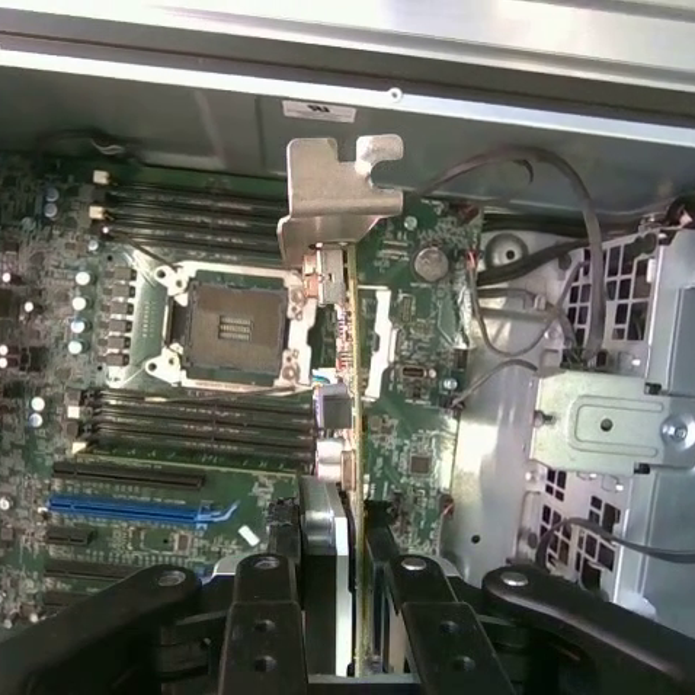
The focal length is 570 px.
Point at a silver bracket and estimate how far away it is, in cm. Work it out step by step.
Pixel: (599, 425)
Opposite edges: (616, 474), (624, 377)
Apparent span = √((624 − 616)² + (474 − 377)²) = 97 px
Actual span ≈ 4.7 cm
Distance from the camera = focal length × actual span ÷ apparent span = 570 × 4.7 ÷ 97 = 27.6 cm
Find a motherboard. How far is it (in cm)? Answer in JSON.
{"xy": [163, 367], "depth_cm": 34.3}
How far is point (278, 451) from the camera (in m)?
0.347
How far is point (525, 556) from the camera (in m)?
0.370
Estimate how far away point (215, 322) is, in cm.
34.3
